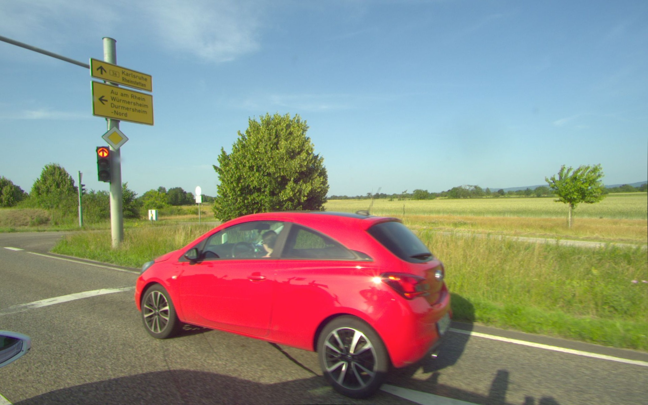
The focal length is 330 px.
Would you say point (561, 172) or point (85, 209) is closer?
point (561, 172)

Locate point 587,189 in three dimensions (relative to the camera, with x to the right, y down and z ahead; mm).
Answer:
(16602, -1138, 20929)

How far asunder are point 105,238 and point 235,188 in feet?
25.5

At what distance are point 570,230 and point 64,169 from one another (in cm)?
5139

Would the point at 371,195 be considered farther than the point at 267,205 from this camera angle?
Yes

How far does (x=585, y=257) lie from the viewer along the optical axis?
9.53m

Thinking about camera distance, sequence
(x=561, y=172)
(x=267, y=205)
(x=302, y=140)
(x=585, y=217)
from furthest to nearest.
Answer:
(x=585, y=217), (x=561, y=172), (x=302, y=140), (x=267, y=205)

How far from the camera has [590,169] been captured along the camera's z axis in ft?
71.5

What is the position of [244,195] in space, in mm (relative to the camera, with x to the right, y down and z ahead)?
(-4645, -718, 19182)

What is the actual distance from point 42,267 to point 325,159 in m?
14.7

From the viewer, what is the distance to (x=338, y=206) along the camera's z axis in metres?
73.6

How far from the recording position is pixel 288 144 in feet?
62.3

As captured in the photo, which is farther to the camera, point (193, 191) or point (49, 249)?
point (193, 191)

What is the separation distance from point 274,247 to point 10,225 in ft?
105

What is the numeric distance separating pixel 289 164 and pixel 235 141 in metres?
3.68

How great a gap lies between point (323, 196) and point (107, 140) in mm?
12071

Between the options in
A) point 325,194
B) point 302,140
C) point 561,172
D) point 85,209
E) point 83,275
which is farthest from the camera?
point 85,209

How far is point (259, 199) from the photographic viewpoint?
18.9 m

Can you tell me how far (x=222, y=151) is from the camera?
64.1ft

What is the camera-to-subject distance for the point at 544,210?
38.9 m

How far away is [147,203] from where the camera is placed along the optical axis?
250 ft

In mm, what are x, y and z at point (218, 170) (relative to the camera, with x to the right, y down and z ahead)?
(-6280, -2177, 19599)

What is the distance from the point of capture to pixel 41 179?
3997cm
